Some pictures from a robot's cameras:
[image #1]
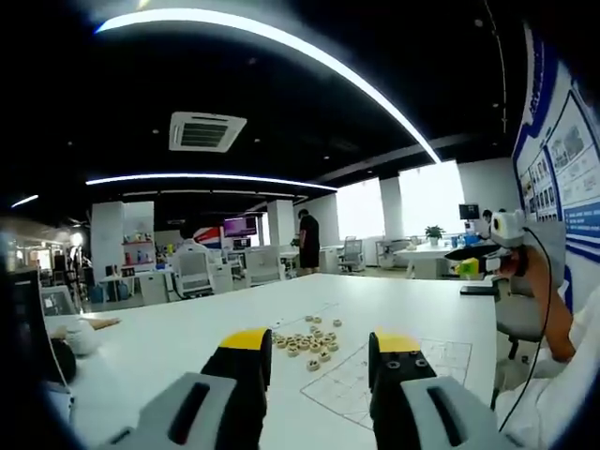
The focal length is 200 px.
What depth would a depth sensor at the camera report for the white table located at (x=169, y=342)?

41.8 centimetres.

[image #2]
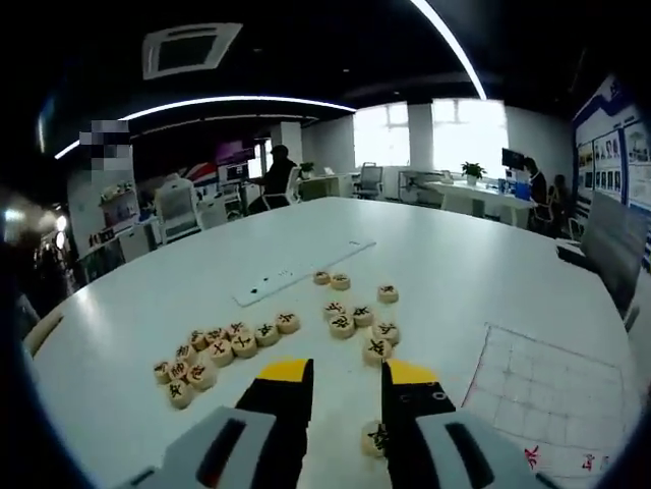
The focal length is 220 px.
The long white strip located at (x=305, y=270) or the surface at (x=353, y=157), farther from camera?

The surface at (x=353, y=157).

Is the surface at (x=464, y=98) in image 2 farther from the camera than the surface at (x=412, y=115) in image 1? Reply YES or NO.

YES.

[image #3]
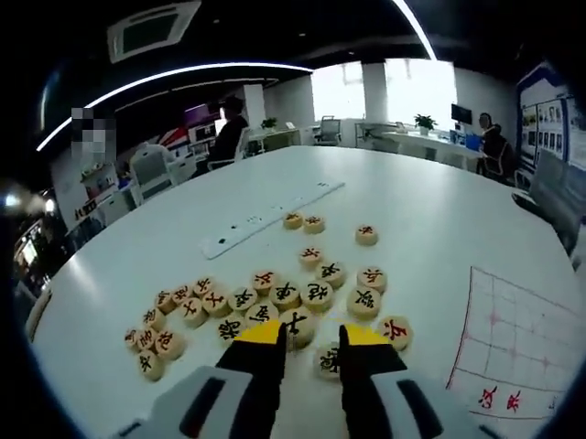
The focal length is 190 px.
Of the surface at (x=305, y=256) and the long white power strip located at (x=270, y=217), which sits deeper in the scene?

The long white power strip located at (x=270, y=217).

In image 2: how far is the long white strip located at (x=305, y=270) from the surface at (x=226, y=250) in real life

26.1 centimetres.

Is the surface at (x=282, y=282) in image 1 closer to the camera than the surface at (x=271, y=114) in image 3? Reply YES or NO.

YES.

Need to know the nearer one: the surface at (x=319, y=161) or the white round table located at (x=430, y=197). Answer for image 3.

The white round table located at (x=430, y=197).

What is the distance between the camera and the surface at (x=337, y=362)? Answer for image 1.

36.2 centimetres.

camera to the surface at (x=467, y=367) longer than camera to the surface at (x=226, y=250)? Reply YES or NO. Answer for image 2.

NO.

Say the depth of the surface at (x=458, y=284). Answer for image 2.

28.4 centimetres.

